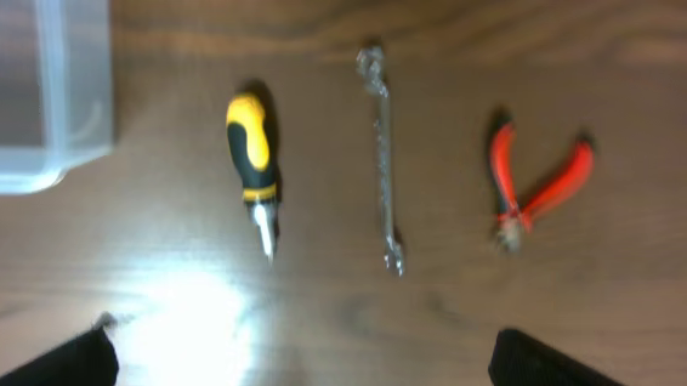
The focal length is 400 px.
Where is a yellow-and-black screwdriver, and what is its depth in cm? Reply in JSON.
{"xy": [248, 135], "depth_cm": 25.8}
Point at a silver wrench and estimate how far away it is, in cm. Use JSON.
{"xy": [369, 56], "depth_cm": 28.2}
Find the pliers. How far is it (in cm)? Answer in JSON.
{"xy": [517, 217], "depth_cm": 31.1}
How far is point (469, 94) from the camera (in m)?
0.294
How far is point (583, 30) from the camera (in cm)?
28.9
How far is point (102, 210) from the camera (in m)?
0.293
